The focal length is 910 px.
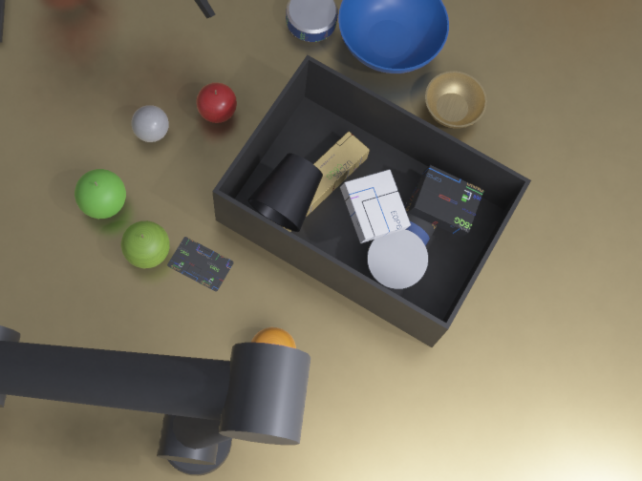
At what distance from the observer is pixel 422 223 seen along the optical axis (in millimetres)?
1350

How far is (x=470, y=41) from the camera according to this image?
1.526 meters

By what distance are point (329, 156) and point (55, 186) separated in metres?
0.420

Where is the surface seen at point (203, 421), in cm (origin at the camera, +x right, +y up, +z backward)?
(-12.3, -19.0, -95.4)

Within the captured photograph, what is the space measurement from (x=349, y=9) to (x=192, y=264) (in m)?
0.496

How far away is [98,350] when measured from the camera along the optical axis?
35.60 inches

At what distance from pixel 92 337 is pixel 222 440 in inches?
16.35

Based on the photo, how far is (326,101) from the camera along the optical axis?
1441 mm

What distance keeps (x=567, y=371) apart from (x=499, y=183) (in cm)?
29.8

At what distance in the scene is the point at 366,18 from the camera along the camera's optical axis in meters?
1.517

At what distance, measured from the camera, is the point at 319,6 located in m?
1.487

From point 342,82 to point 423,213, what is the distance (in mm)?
232

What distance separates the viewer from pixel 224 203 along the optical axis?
51.13 inches

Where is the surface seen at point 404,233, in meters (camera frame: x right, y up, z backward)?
(0.122, 0.010, -1.325)

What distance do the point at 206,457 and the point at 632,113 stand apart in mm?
900

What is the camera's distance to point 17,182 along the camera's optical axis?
54.70 inches

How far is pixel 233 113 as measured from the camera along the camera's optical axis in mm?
1422

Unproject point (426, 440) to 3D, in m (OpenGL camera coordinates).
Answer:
(0.152, -0.288, -1.307)
